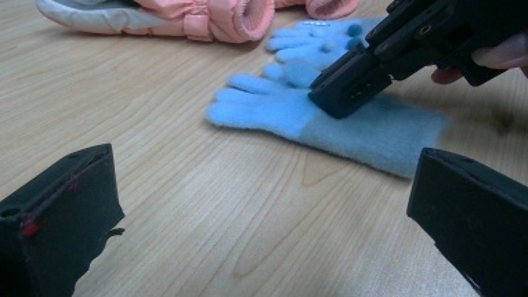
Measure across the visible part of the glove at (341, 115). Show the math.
Physical size ≈ 13.2 cm
Opposite edges: (229, 84), (434, 142)
Apparent size = sqrt((434 - 229)^2 + (142 - 84)^2) = 213 px
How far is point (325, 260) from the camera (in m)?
0.127
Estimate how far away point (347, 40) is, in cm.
25.4
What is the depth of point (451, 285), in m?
0.119
